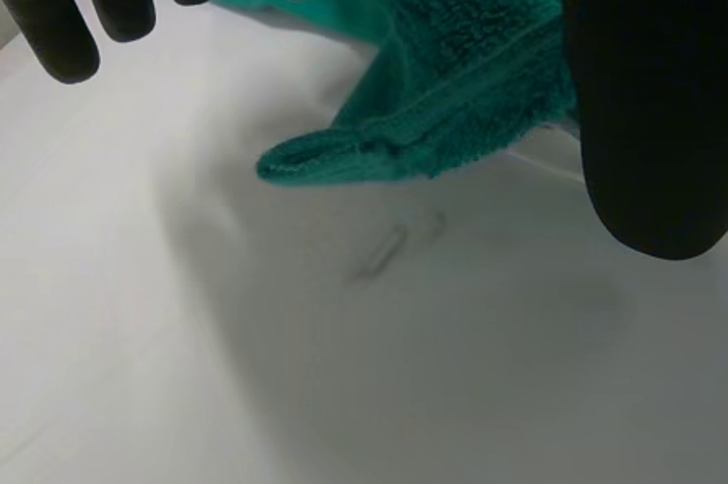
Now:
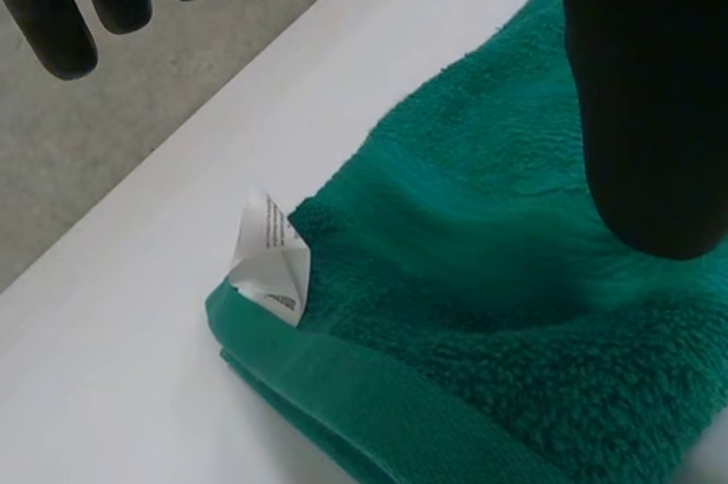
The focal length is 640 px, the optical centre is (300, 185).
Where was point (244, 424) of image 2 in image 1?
[268, 31]
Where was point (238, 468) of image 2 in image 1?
[260, 56]
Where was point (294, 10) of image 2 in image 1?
out of view
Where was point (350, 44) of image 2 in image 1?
out of view
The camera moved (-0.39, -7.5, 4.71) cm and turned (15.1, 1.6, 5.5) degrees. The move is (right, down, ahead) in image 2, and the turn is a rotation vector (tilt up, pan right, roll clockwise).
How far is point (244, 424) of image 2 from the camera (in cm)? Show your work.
In image 1: (268, 31)
Lens distortion: small
With the camera's turn undone = (268, 31) rotated by (-15.1, -1.6, -5.5) degrees = (245, 207)
Shift in y = 207 - 424 = -217 px
Pixels from centre = 207 - 185 = 22 px
Depth = (focal length * move down - pixels from centre * move ahead) / shift = (640 * (-7.5) - 22 * 4.71) / (-217) = (-4800 - 103.62) / (-217) = -4903.62 / (-217) = 22.6 cm
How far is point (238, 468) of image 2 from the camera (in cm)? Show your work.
In image 1: (260, 56)
Lens distortion: small
With the camera's turn undone = (260, 56) rotated by (-15.1, -1.6, -5.5) degrees = (239, 231)
Shift in y = 231 - 468 = -237 px
Pixels from centre = 231 - 185 = 46 px
Depth = (focal length * move down - pixels from centre * move ahead) / shift = (640 * (-7.5) - 46 * 4.71) / (-237) = (-4800 - 216.66) / (-237) = -5016.66 / (-237) = 21.2 cm
